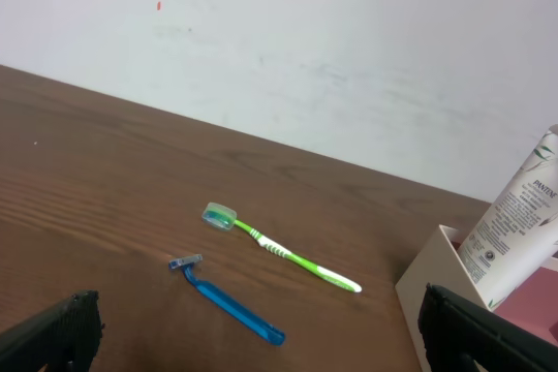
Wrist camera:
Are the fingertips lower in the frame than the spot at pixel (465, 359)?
No
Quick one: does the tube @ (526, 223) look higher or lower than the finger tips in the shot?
Higher
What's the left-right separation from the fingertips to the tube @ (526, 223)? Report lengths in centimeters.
Right: 19.7 centimetres
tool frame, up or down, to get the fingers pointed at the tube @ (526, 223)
Down
